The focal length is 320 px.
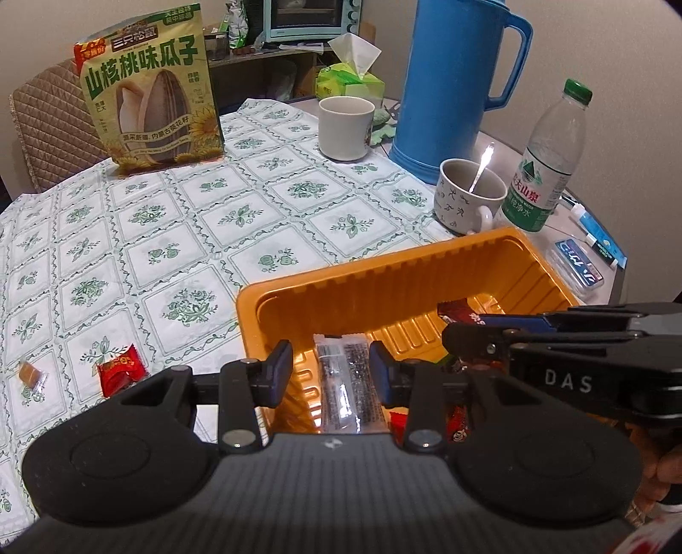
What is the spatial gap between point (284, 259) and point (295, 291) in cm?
10.8

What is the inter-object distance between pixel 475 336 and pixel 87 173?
630 mm

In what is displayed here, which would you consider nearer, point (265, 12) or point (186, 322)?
point (186, 322)

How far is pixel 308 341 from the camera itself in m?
0.252

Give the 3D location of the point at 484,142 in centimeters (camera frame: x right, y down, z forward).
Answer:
(32.7, -27.2, 59.0)

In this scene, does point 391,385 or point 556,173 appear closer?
point 391,385

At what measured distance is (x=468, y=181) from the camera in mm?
373

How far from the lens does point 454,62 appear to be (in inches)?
12.64

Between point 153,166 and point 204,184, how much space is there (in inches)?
4.80

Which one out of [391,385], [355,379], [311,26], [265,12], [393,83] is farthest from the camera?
[393,83]

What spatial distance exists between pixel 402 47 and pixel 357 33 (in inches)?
9.33

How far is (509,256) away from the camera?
0.281m

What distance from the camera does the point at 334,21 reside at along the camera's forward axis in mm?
1018

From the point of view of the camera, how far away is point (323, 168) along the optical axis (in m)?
0.448

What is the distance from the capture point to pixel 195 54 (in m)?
0.318

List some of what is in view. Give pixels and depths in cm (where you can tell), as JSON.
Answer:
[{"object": "white mug", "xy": [345, 128], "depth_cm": 42.0}, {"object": "small brown candy", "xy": [30, 375]}, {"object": "sunflower-seed bag", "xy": [149, 90], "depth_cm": 32.8}, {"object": "orange tray", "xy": [384, 273], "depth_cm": 24.0}, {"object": "small blue box", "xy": [578, 266], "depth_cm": 30.9}, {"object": "red candy", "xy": [119, 369], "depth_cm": 21.0}]

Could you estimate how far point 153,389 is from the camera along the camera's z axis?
80 mm

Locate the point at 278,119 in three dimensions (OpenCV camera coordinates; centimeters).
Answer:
(-10.5, -29.3, 56.8)
